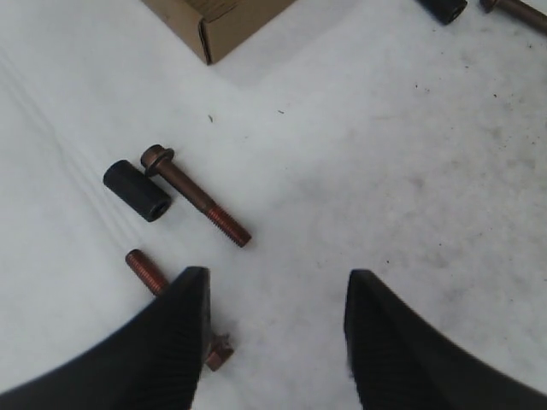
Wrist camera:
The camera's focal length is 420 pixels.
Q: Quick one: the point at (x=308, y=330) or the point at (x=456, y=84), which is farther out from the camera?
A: point at (x=456, y=84)
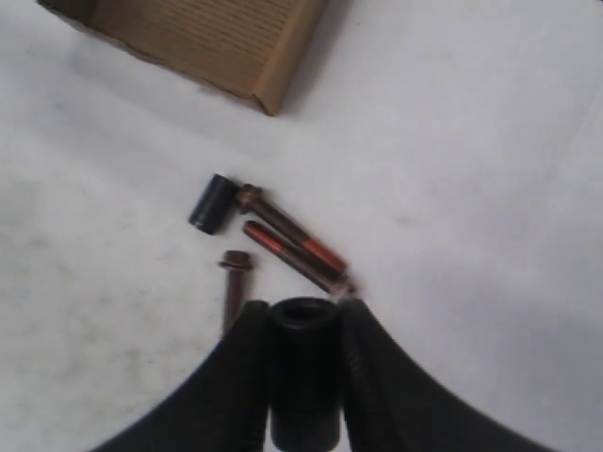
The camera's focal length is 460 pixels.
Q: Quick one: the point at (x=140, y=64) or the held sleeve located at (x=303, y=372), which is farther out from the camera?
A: point at (x=140, y=64)
